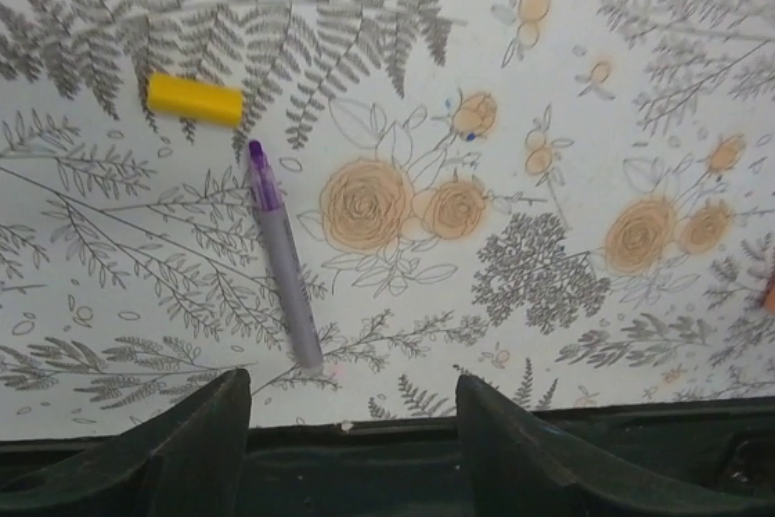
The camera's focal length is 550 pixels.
Q: Fingertips: closer than 4 cm to the purple pen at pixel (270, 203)? Reply YES or NO.
A: NO
Q: Fingertips: closer than 21 cm to the yellow cap? Reply YES or NO.
A: YES
